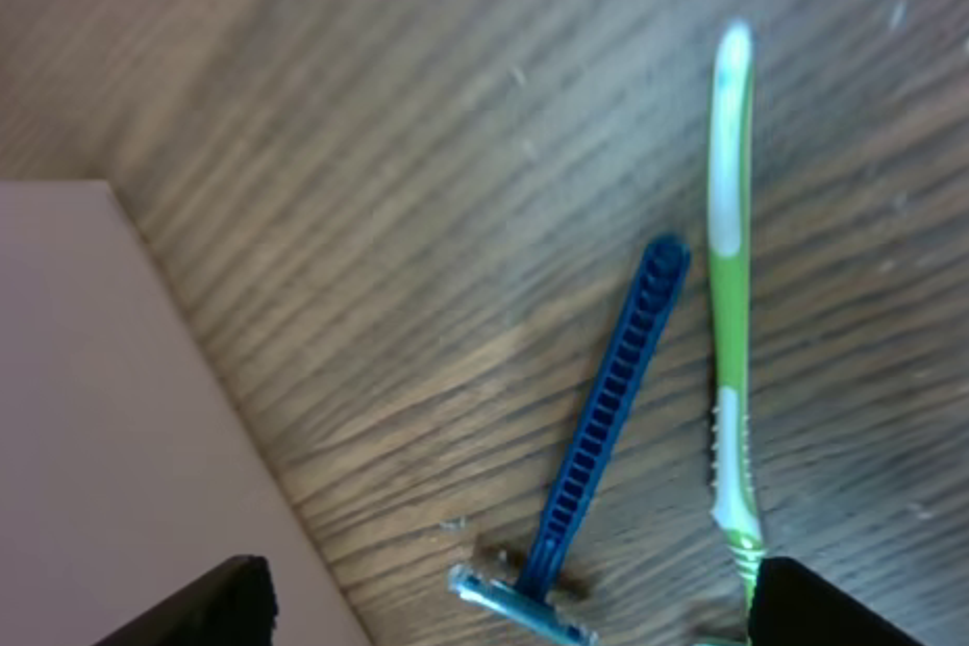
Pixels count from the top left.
Prompt: Where should a robot be, left or right of the toothbrush at column 736, row 515, to pull it away from the side edge of the picture it's nearest? Answer in JSON.
Response: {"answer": "left"}

Prompt: Suppose the photo fades out column by column, beginning on the left. Is the blue ribbed handle at column 653, row 296 gone before the middle of the picture? Answer in JSON.
Response: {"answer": "no"}

